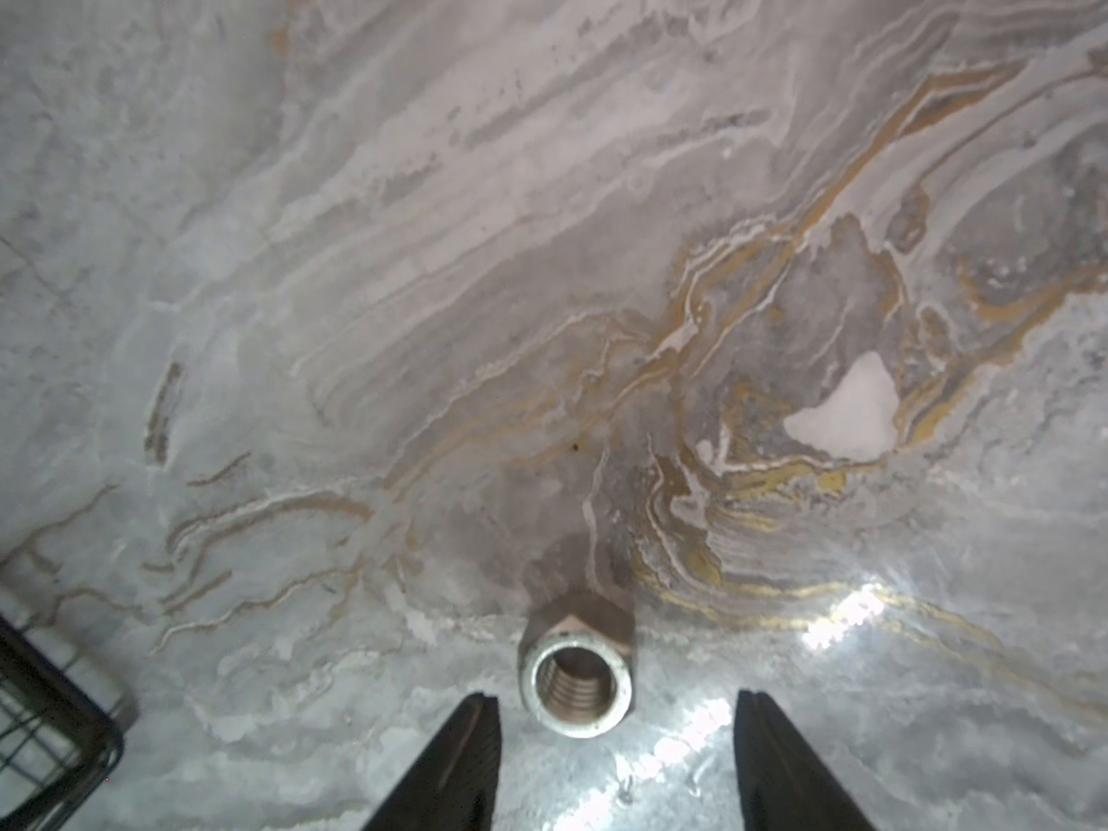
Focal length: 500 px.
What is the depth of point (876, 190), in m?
0.092
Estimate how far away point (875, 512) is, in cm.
10.2
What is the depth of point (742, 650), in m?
0.111
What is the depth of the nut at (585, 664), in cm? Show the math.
Actual span ~ 2.3 cm
Endpoints: (520, 664), (632, 664)
Span in pixels = 632 - 520 = 112 px
Depth = focal length * actual span / span in pixels = 500 * 2.3 / 112 = 10.3 cm
